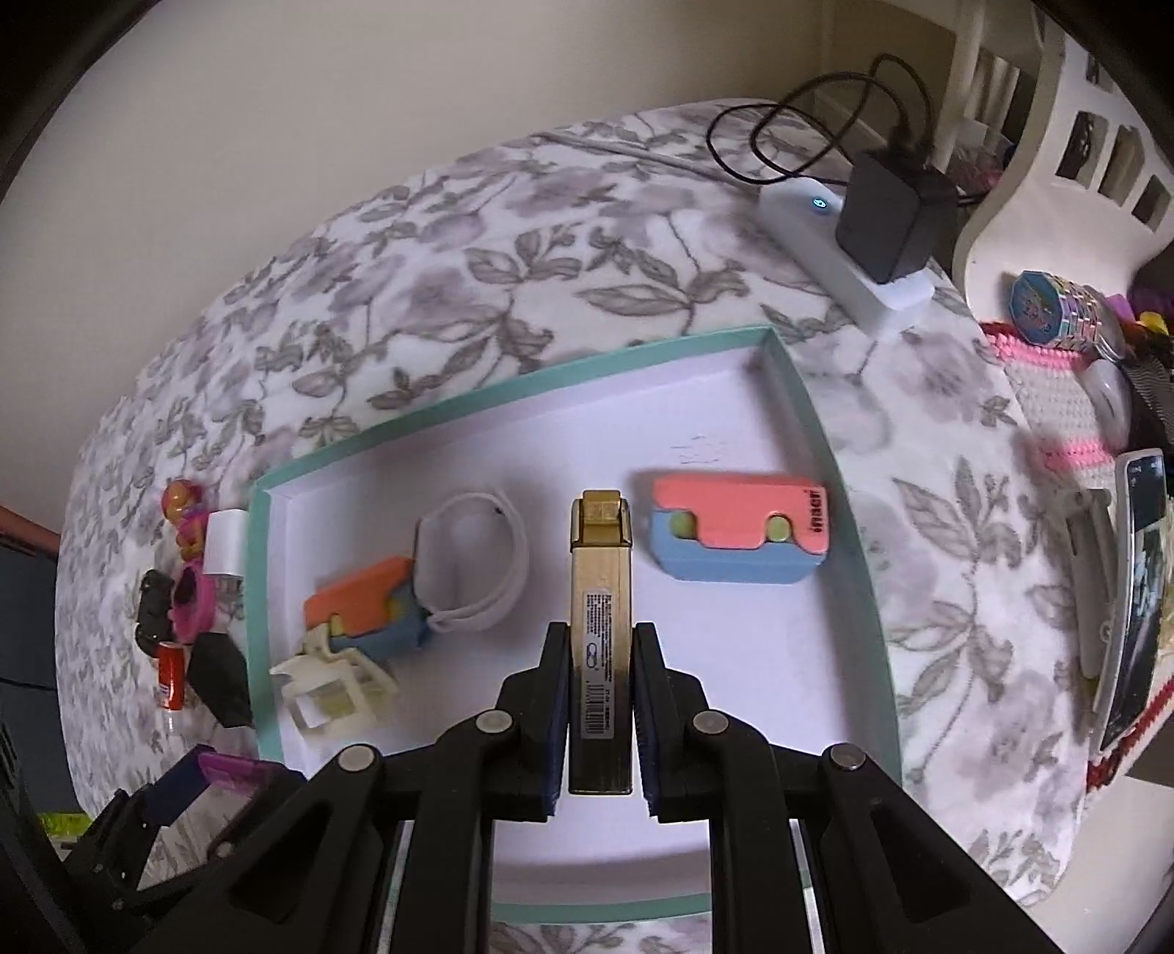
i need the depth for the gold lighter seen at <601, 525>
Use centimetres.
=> 12.3 cm
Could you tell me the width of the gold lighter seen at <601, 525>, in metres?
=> 0.014 m
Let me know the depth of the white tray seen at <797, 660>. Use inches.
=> 6.6 in
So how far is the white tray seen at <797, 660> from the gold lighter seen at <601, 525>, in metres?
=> 0.110 m
